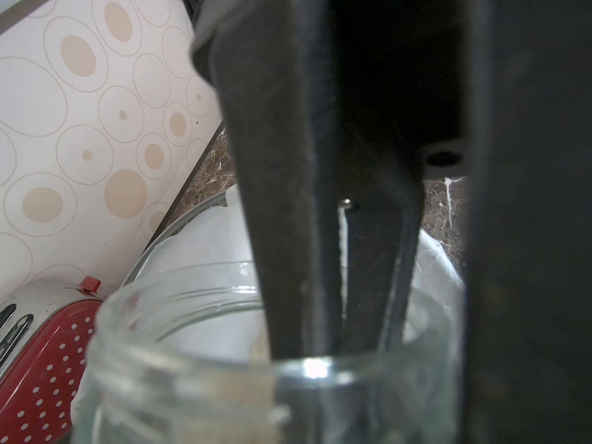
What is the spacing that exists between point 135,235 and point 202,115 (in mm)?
373

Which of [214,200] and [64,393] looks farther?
[64,393]

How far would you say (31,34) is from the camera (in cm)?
33.4

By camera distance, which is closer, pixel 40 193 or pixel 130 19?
pixel 40 193

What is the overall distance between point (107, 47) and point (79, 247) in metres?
0.368

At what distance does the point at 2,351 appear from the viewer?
0.279m

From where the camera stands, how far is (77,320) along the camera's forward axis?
12.32 inches

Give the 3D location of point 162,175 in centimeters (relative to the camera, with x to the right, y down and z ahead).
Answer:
(-34.8, -11.2, 61.3)

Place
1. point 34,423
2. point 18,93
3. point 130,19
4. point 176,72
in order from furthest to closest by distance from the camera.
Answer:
point 176,72 → point 130,19 → point 18,93 → point 34,423

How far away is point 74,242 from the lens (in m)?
0.439

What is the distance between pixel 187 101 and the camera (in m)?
0.647

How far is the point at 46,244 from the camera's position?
1.299 ft

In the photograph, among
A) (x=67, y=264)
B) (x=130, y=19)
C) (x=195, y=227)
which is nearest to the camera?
(x=195, y=227)

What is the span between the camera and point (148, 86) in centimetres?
53.2

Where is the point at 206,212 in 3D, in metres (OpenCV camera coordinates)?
(-0.085, -0.008, 0.226)

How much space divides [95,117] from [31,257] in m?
0.263

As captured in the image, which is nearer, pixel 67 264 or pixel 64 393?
pixel 64 393

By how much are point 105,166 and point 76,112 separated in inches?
4.00

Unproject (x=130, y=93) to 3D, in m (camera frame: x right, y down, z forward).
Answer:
(-0.355, -0.258, 0.496)

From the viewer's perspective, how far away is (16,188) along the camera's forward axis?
13.67 inches

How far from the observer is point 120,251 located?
53.2 cm

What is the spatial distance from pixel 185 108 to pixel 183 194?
8.74 inches

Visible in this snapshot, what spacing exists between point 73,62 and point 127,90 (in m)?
0.102
